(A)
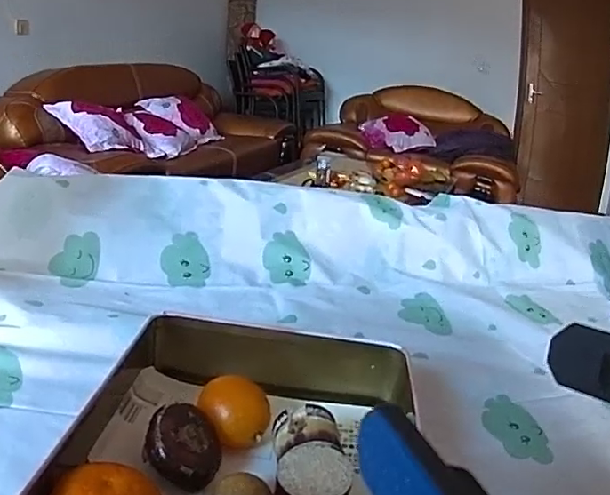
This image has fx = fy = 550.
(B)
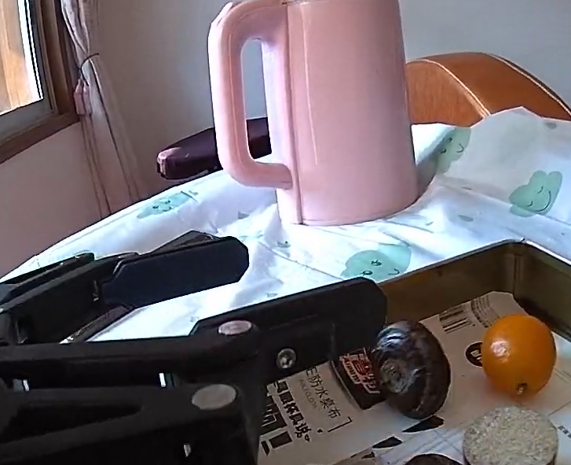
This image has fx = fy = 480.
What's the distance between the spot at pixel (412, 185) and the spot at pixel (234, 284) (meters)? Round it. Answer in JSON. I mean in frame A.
{"estimate_m": 1.97}
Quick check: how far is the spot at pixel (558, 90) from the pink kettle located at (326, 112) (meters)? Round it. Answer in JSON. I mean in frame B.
{"estimate_m": 2.46}
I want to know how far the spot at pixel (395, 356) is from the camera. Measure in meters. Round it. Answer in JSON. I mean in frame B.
{"estimate_m": 0.20}
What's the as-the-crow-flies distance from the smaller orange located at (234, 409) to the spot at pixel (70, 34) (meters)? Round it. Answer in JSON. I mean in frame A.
{"estimate_m": 3.22}
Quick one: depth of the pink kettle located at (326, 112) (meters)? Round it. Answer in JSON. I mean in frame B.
{"estimate_m": 0.40}
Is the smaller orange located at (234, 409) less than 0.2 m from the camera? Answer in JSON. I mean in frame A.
{"estimate": false}
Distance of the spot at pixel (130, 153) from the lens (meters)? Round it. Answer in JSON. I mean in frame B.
{"estimate_m": 2.10}
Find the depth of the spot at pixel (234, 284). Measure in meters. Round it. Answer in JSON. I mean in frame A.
{"estimate_m": 0.46}
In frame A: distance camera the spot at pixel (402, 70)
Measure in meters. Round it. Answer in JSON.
{"estimate_m": 4.35}
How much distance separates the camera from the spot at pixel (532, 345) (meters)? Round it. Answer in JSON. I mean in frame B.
{"estimate_m": 0.18}
